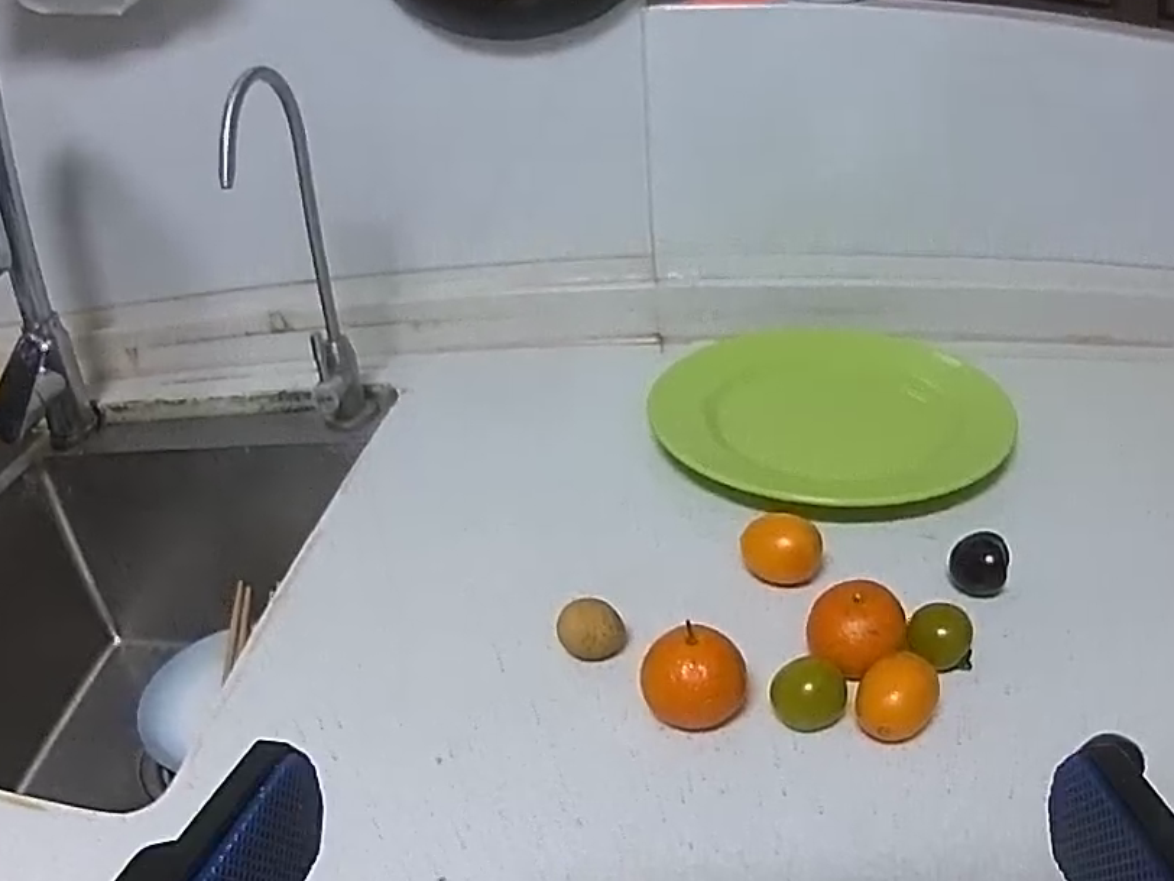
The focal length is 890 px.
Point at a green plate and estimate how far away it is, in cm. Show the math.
Pixel: (804, 420)
Opposite edges: (649, 420), (1015, 420)
Size in pixels = 1015 - 649 = 366 px
Real size ≈ 21.5 cm
Depth = focal length × real size / size in pixels = 890 × 21.5 / 366 = 52.3 cm
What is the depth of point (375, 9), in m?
0.529
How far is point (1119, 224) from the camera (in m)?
0.601
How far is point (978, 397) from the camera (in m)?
0.525
